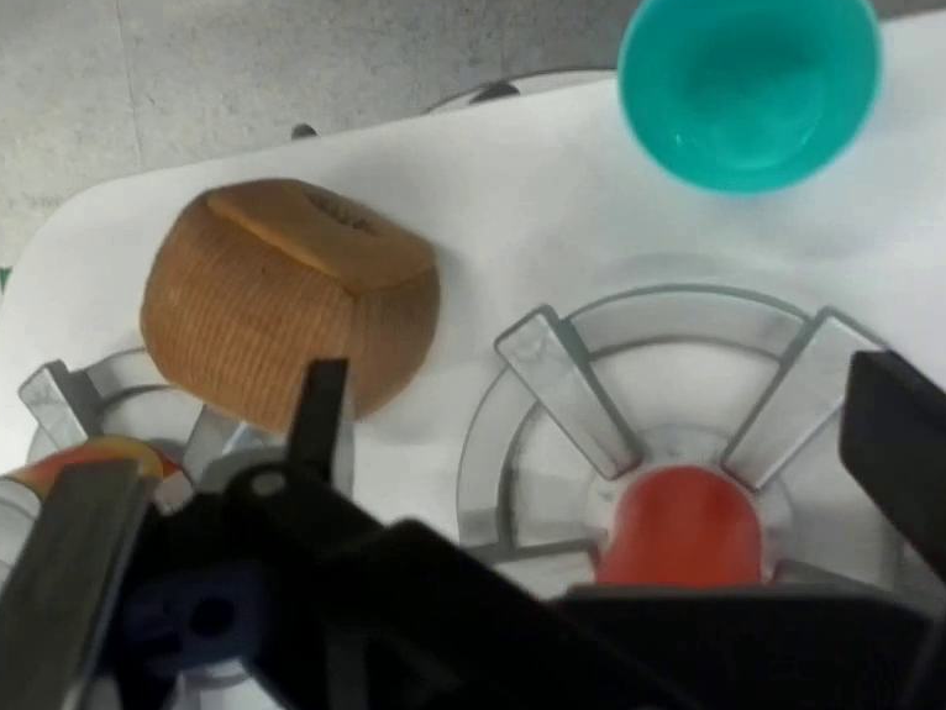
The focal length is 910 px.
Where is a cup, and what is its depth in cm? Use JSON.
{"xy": [749, 66], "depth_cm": 20.3}
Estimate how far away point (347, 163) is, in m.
0.286
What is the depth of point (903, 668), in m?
0.081
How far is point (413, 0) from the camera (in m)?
0.740
